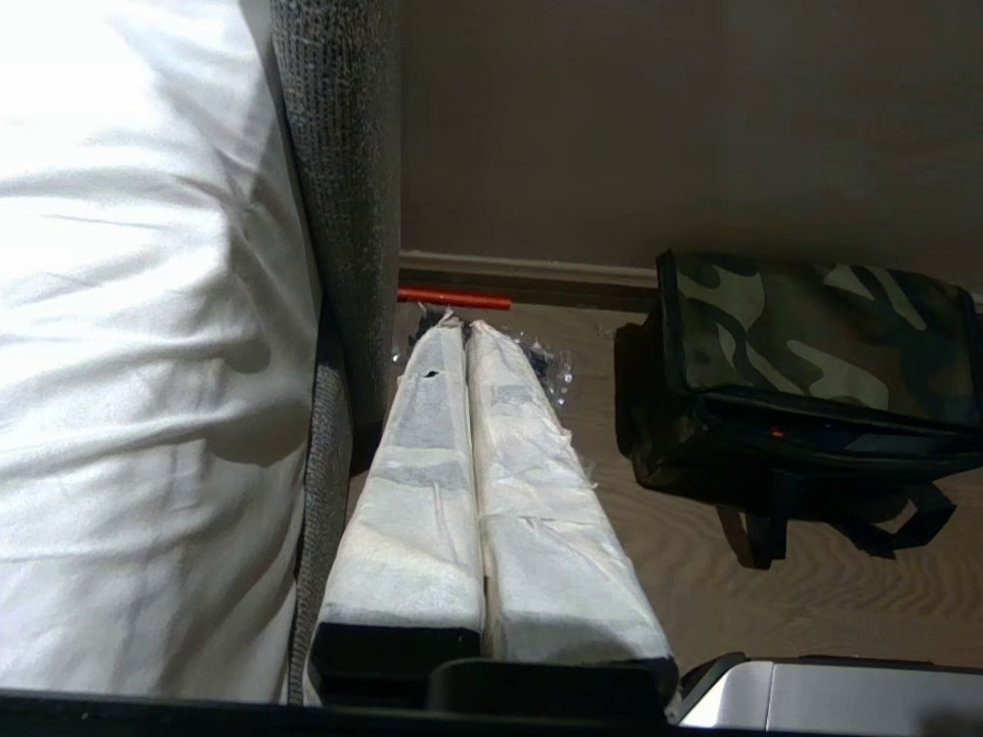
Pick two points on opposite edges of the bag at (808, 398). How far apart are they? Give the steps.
Real size ≈ 29.3 cm
Edges: (799, 517), (819, 264)
Apparent size = √((819 − 799)² + (517 − 264)²) = 254 px
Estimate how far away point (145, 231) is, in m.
0.253
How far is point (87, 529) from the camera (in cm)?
20.7
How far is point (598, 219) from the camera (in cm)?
77.6
